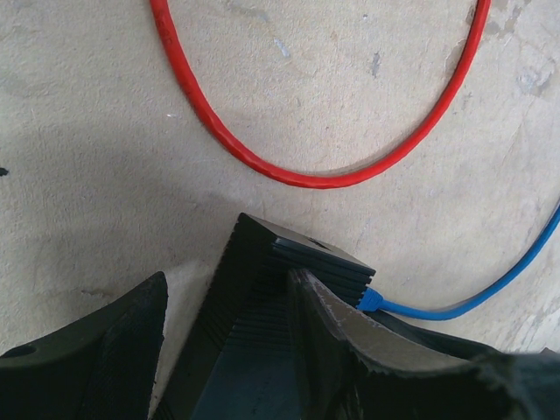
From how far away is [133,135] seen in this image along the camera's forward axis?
0.128m

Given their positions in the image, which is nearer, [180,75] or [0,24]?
[0,24]

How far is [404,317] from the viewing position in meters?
0.257

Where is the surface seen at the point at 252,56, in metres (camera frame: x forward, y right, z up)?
(0.144, -0.011, 0.059)

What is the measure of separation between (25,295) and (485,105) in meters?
0.260

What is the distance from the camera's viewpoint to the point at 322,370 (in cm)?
10.0

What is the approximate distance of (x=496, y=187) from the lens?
276 mm

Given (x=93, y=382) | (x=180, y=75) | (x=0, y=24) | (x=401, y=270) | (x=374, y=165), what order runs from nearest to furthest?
(x=93, y=382) → (x=0, y=24) → (x=180, y=75) → (x=374, y=165) → (x=401, y=270)

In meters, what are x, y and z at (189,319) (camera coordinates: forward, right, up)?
(0.162, -0.040, -0.048)

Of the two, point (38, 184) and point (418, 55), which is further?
point (418, 55)

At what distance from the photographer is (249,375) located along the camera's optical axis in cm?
15.6

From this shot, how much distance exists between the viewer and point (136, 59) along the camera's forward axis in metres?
0.121

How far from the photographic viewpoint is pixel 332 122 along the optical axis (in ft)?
0.576

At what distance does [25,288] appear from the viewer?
0.121m

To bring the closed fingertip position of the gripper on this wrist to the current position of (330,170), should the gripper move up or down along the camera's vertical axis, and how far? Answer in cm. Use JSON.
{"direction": "up", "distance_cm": 4.5}

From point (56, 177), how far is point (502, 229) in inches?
12.01

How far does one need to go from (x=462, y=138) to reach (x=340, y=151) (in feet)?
0.321

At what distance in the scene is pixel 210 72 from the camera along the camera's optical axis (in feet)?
0.448

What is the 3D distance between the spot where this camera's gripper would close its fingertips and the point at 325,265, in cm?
4.0

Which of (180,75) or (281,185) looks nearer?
(180,75)

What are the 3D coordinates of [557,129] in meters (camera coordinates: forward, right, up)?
(0.301, 0.211, 0.062)

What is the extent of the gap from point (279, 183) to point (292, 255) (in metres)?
0.036

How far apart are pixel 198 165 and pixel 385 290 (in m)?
0.149

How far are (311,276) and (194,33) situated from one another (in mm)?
96

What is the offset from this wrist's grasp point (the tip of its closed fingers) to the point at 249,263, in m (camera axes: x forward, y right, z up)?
(0.002, 0.007, 0.004)

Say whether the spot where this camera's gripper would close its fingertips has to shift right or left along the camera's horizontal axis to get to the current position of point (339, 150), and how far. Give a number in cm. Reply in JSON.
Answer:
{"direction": "right", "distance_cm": 4.7}

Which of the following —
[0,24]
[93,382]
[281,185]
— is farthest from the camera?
[281,185]
